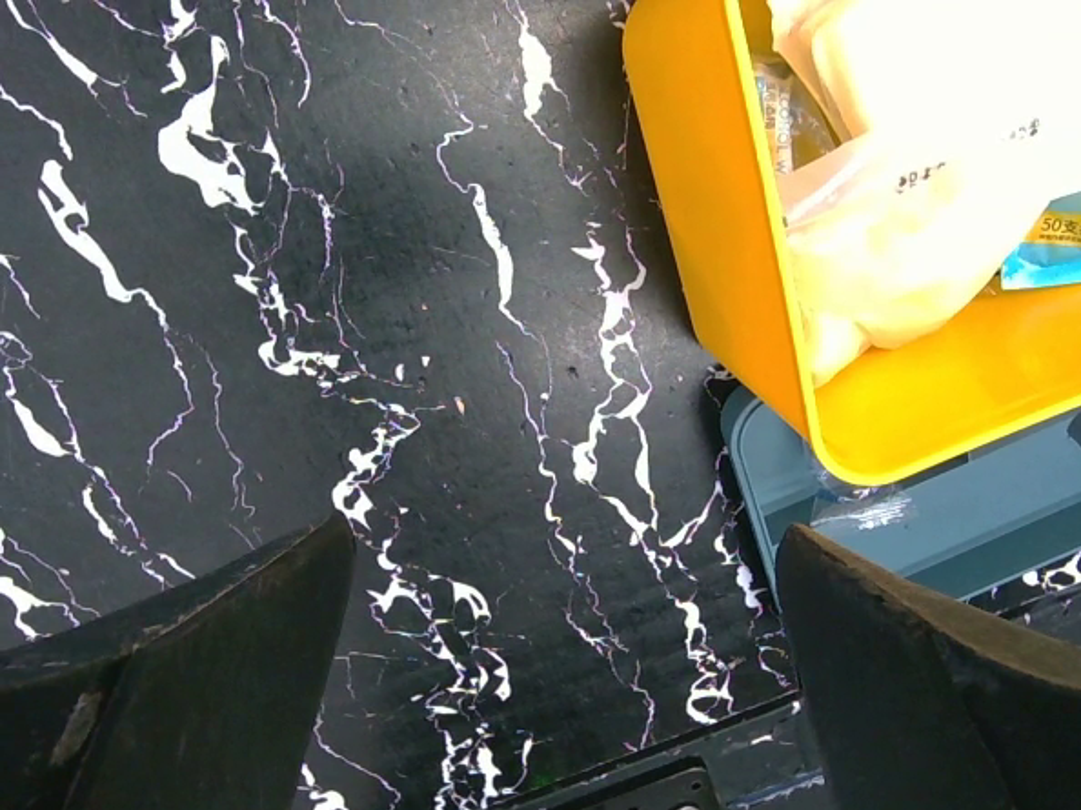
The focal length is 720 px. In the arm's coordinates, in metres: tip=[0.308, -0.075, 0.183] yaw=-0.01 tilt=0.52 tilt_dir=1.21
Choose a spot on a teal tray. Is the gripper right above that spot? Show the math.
Teal tray: pixel (1045, 492)
Where the gripper would land: (492, 339)
Gap right in the image ≈ 0.292 m
Gap up in the image ≈ -0.095 m
Image right, in the arm's axes = (cos(yaw), sin(yaw)) = (cos(-0.01), sin(-0.01)) = (1.000, -0.010)
Image up, in the arm's axes = (-sin(yaw), cos(yaw)) = (0.010, 1.000)
Move = gap right * image right + gap up * image up = 0.292 * (1.000, -0.010) + (-0.095) * (0.010, 1.000) = (0.291, -0.098) m
New position = tip + move = (0.308, -0.075) + (0.291, -0.098) = (0.599, -0.173) m
Distance to move = sqrt(0.291^2 + (-0.098)^2) = 0.307 m
Lined up (within 0.02 m)? 0.307 >= 0.02, so no
